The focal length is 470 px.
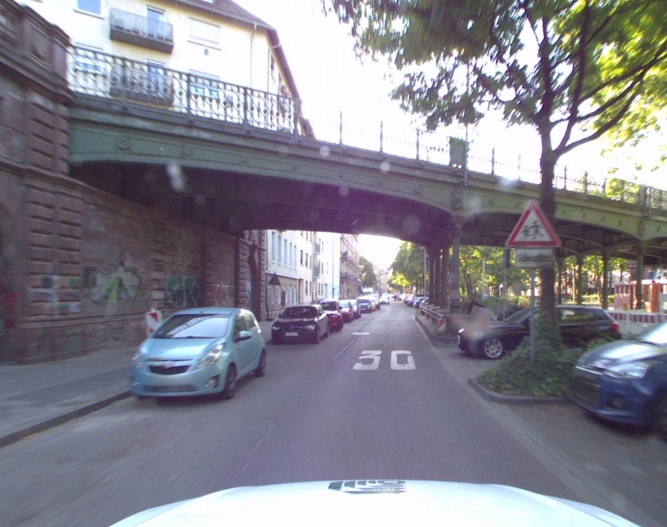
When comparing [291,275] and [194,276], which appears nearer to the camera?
[194,276]

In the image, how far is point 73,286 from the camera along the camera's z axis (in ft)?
39.1

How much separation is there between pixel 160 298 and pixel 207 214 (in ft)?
17.5

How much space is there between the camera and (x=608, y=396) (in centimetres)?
513

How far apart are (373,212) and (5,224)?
43.1 ft

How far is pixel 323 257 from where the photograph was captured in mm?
61822

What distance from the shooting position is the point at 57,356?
36.7 feet

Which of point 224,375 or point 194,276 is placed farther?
point 194,276

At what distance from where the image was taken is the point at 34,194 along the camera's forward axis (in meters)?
10.9

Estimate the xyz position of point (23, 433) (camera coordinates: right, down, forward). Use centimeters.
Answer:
(-379, 207, 585)

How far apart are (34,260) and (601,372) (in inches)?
448

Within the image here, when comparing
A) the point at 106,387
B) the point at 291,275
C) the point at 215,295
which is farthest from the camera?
the point at 291,275

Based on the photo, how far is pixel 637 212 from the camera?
24131 mm

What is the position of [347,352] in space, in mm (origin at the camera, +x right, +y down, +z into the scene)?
(483, 2749, 14465)

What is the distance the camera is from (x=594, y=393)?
5.25 metres

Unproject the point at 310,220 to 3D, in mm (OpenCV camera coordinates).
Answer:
(-1003, -1969, 22576)

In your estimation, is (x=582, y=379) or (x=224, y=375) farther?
(x=224, y=375)

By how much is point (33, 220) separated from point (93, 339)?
3426mm

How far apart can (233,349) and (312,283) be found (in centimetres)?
4292

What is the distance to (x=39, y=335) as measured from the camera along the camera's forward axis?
1083 cm

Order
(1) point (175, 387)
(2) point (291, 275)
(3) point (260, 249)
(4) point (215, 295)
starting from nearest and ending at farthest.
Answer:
(1) point (175, 387) → (4) point (215, 295) → (3) point (260, 249) → (2) point (291, 275)

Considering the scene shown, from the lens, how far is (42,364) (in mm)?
10777

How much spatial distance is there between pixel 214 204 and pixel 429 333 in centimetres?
1043
